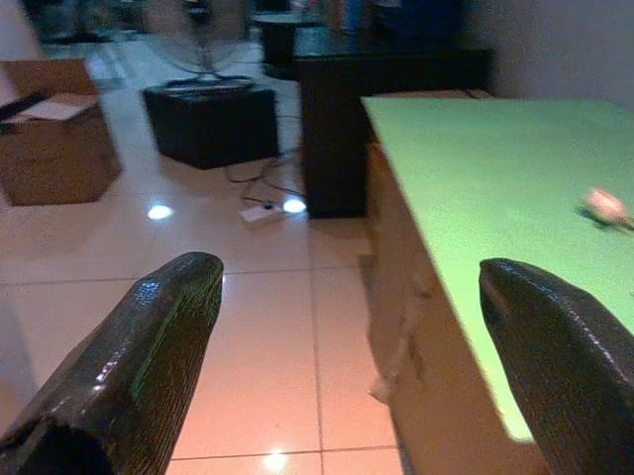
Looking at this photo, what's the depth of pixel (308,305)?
approx. 1023 millimetres
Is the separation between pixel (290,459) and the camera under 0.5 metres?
nope
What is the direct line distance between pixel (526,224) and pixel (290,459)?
approx. 614 millimetres
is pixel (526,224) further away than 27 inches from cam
nope
